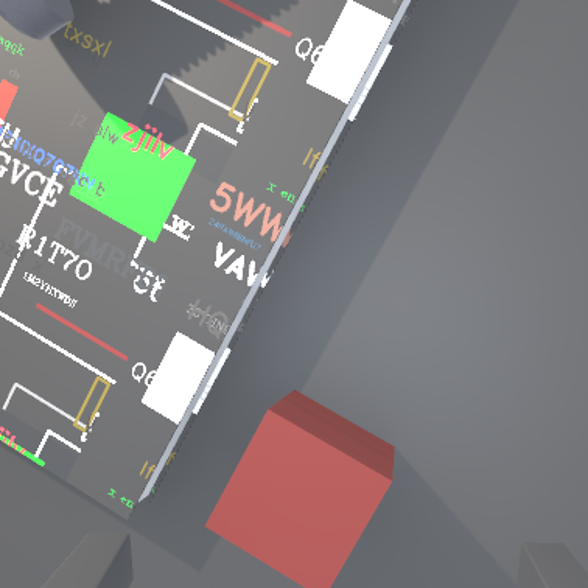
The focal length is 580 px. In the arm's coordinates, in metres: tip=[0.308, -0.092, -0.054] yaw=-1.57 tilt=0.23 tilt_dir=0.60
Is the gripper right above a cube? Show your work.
Cube: pixel (304, 490)
Spot straight below the gripper: (331, 537)
Error right in the image: about -0.007 m
Error up in the image: about 0.011 m
Image right, in the arm's axes = (cos(yaw), sin(yaw)) = (cos(-1.57), sin(-1.57)) = (0.001, -1.000)
Image up, in the arm's axes = (-sin(yaw), cos(yaw)) = (1.000, 0.001)
Move = error right * image right + error up * image up = -0.007 * (0.001, -1.000) + 0.011 * (1.000, 0.001) = (0.011, 0.007) m
Target = tip + move = (0.308, -0.092) + (0.011, 0.007) = (0.319, -0.085) m
Length of the move = sqrt(0.011^2 + 0.007^2) = 0.013 m
Lined up (within 0.02 m)? 0.013 < 0.02, so yes
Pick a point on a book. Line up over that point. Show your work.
Book: pixel (78, 189)
Spot straight below the gripper: (331, 537)
Error right in the image: about -0.074 m
Error up in the image: about 0.085 m
Image right, in the arm's axes = (cos(yaw), sin(yaw)) = (cos(-1.57), sin(-1.57)) = (0.001, -1.000)
Image up, in the arm's axes = (-sin(yaw), cos(yaw)) = (1.000, 0.001)
Move = error right * image right + error up * image up = -0.074 * (0.001, -1.000) + 0.085 * (1.000, 0.001) = (0.085, 0.074) m
Target = tip + move = (0.308, -0.092) + (0.085, 0.074) = (0.393, -0.018) m
Length of the move = sqrt(0.085^2 + 0.074^2) = 0.113 m
Already lined up (within 0.02 m)? 0.113 >= 0.02, so no
